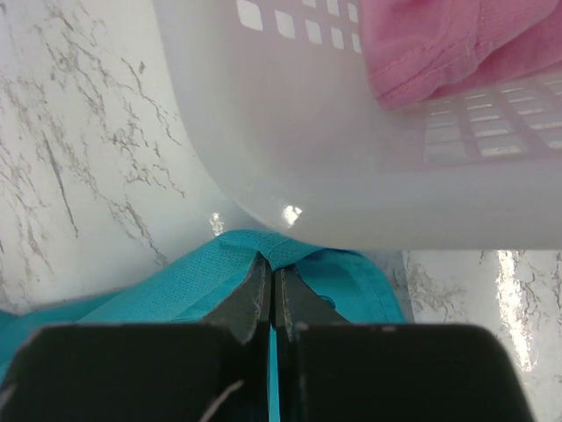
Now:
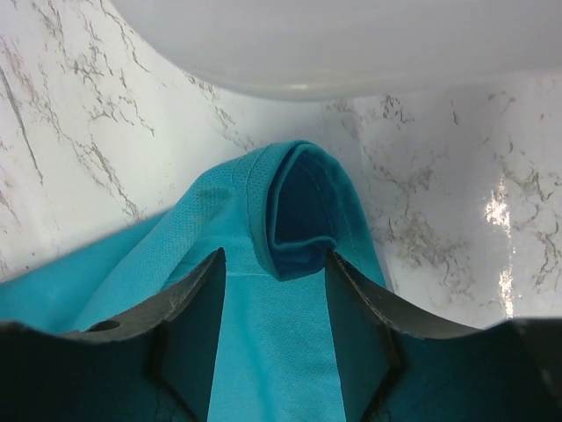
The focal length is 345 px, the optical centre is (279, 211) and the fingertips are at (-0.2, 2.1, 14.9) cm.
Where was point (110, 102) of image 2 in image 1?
[144, 168]
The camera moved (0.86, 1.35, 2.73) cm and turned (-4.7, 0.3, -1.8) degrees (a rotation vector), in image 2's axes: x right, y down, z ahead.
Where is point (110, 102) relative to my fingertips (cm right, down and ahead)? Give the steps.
Same point in image 1: (144, 168)
Lens distortion: small
Corrected for the turn = (144, 168) rotated by (4.7, -0.3, 1.8) degrees = (142, 134)
Disparity in x = 142 − 110 = 32 px
Pixels from centre = 142 − 279 = -137 px
Depth = (focal length × move right − pixels from centre × move ahead) ÷ disparity = (345 × 0.86 − (-137) × 2.73) ÷ 32 = (296.7 − (-374.01)) ÷ 32 = 670.71 ÷ 32 = 21.0 cm
Right of the camera = (x − centre x) × depth ÷ focal length = (110 − 279) × 21.0 ÷ 345 = -10.3 cm
Down from the camera = (y − centre y) × depth ÷ focal length = (102 − 211) × 21.0 ÷ 345 = -6.6 cm
Offset = (right, down, depth) − fingertips = (-10.3, -6.6, 21.0) − (-0.2, 2.1, 14.9) = (-10.1, -8.7, 6.1) cm
Between the fingers? no
